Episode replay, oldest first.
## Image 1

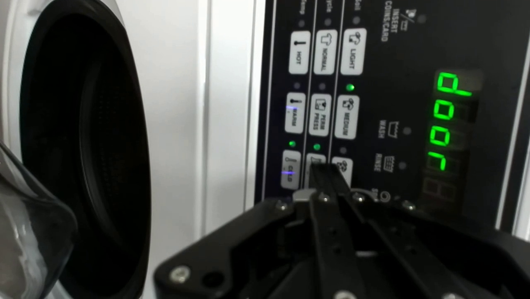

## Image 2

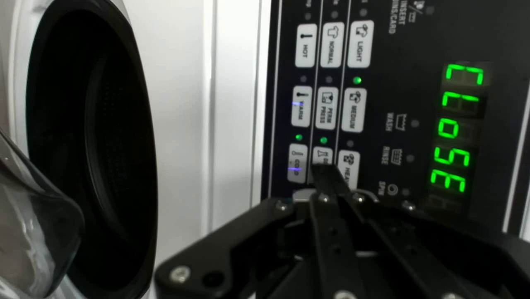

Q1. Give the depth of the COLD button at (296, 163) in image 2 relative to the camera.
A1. It's about 20.0 cm away.

